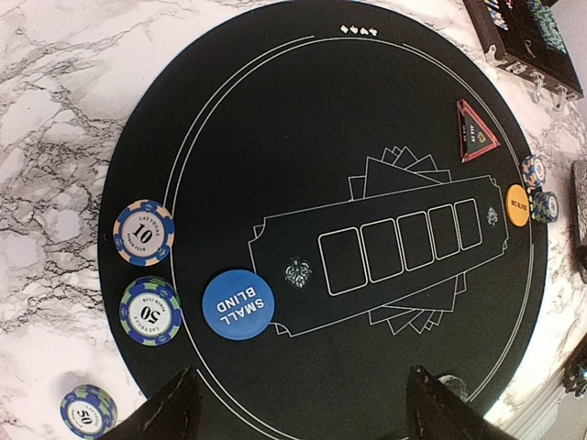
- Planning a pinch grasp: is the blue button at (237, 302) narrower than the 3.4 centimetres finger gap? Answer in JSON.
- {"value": false}
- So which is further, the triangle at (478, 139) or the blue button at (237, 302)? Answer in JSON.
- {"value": "triangle"}
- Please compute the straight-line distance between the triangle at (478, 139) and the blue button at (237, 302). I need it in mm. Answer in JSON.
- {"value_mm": 282}
